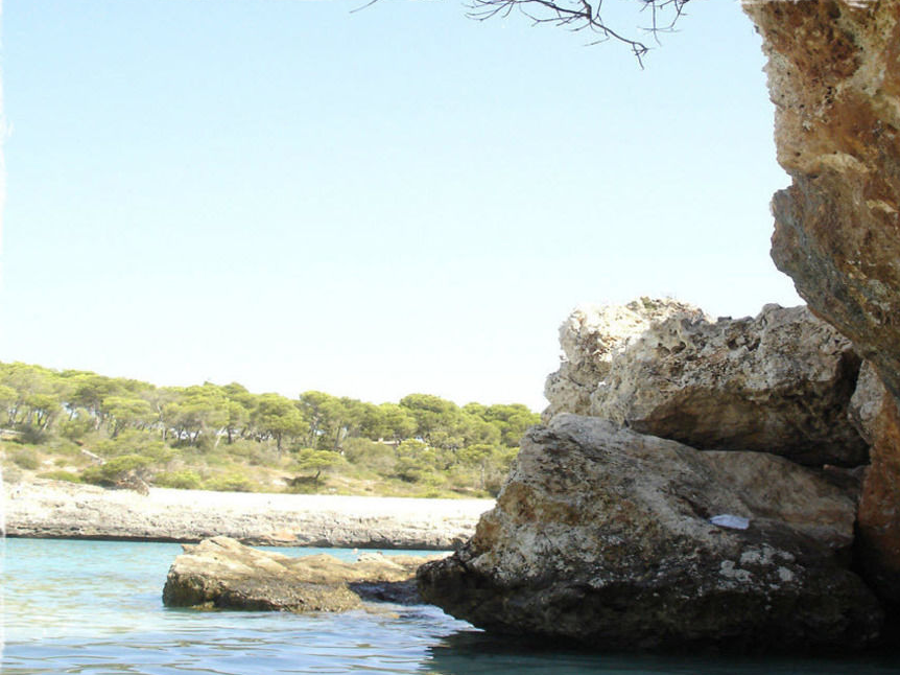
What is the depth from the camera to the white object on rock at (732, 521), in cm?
694.1
